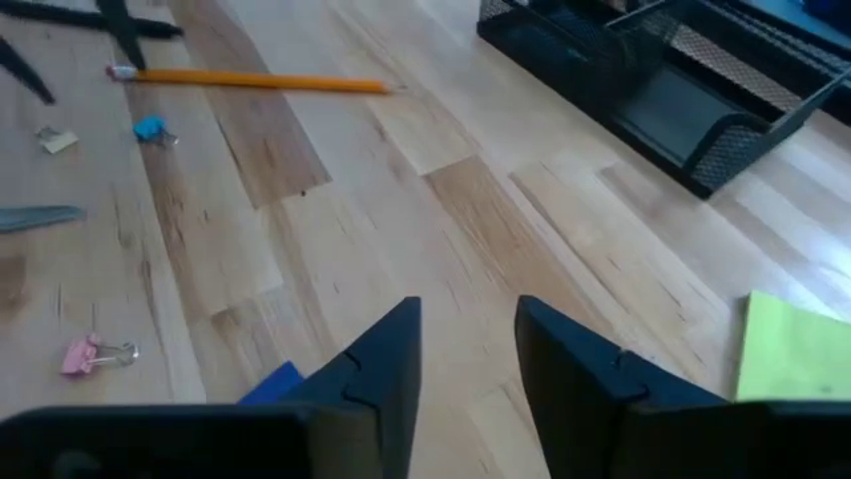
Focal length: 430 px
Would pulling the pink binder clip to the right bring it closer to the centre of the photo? yes
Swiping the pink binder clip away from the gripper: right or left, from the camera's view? left
